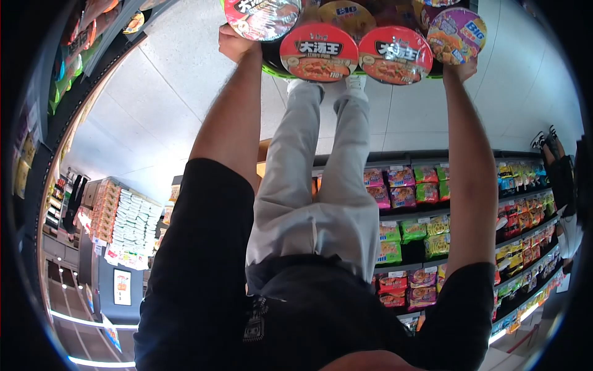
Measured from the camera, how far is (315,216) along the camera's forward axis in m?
0.497

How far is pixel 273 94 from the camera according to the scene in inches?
37.46

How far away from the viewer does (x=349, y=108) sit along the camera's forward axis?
0.749m

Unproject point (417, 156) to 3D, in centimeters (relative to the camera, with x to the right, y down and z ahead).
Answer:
(93.4, -21.1, 130.6)

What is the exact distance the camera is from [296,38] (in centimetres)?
26.5

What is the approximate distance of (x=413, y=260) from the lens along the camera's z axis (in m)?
1.110

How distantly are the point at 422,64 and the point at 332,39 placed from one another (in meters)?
0.176

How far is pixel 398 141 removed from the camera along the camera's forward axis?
4.142 ft

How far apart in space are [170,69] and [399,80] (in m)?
1.095

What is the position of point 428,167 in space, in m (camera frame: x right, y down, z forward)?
(1.013, -0.118, 1.260)

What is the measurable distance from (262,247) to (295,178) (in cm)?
21.7

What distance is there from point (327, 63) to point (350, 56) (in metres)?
0.049

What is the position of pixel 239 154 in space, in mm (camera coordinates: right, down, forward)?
(-73, -33, 213)

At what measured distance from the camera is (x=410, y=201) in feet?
4.078

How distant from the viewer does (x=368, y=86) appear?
84.8cm

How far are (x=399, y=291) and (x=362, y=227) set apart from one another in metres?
0.998

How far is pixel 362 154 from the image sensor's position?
0.617m
